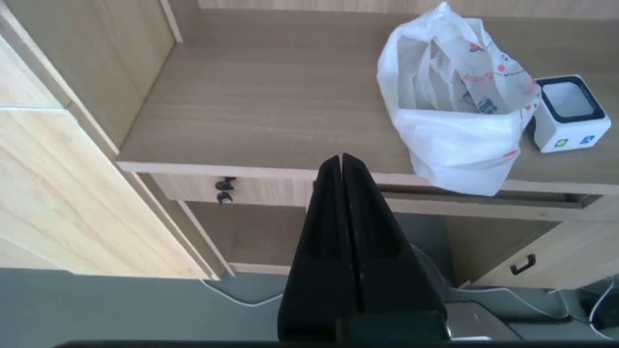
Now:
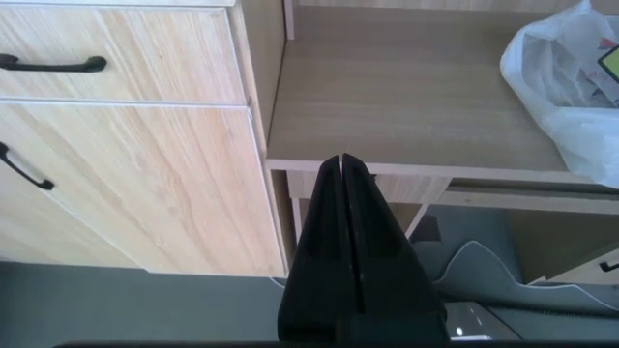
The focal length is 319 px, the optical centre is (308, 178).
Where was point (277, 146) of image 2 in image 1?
[133, 149]
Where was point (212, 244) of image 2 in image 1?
[117, 245]
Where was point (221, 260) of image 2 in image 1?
[137, 261]
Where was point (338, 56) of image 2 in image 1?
[221, 58]
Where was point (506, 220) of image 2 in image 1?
[444, 223]
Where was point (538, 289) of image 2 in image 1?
[470, 293]
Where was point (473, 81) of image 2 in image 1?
[349, 83]
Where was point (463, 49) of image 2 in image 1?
[350, 51]
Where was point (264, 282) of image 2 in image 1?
[197, 284]
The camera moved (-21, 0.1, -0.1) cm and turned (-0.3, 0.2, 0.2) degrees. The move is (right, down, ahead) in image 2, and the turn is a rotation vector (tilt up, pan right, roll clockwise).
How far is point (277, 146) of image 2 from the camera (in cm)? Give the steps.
Match in image 1: (133, 149)
Lens distortion: small
Corrected for the turn = (133, 149) rotated by (0.3, -0.2, -0.2) degrees = (131, 148)
Disparity in x = 131 - 277 = -146 px
Pixels from centre = 131 - 308 = -177 px
Depth = (focal length * move right - pixels from centre * move ahead) / disparity = (319 * (-21) - (-177) * (-0.1)) / (-146) = (-6699 - 17.7) / (-146) = -6716.7 / (-146) = 46.0 cm
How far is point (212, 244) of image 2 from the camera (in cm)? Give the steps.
Match in image 1: (117, 245)
Lens distortion: small
Corrected for the turn = (117, 245) rotated by (0.3, -0.2, -0.2) degrees = (116, 244)
Disparity in x = 116 - 212 = -96 px
Pixels from centre = 116 - 308 = -192 px
Depth = (focal length * move right - pixels from centre * move ahead) / disparity = (319 * (-21) - (-192) * (-0.1)) / (-96) = (-6699 - 19.2) / (-96) = -6718.2 / (-96) = 70.0 cm
